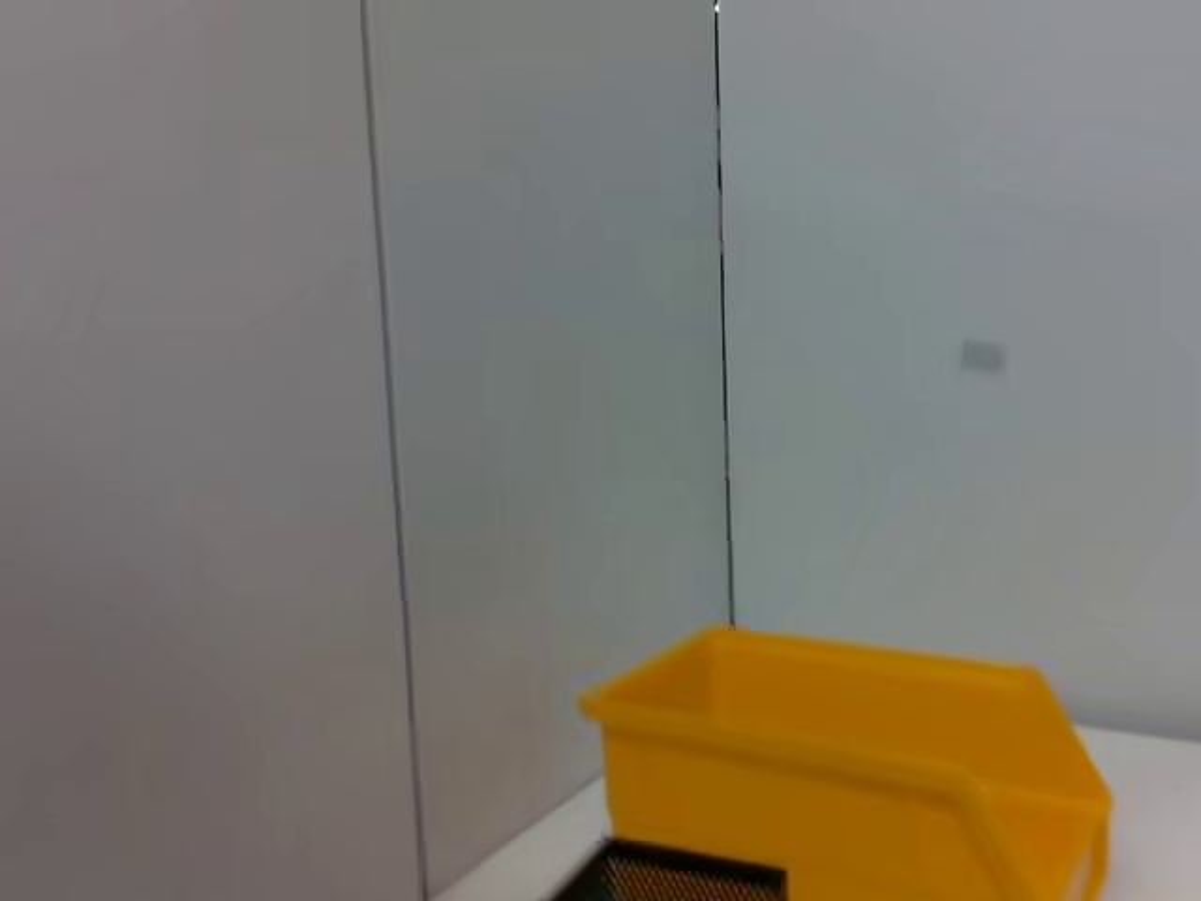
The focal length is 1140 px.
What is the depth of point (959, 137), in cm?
83.1
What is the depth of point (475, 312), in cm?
64.2
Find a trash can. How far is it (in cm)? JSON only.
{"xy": [847, 768], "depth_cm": 48.5}
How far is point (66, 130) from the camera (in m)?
0.426
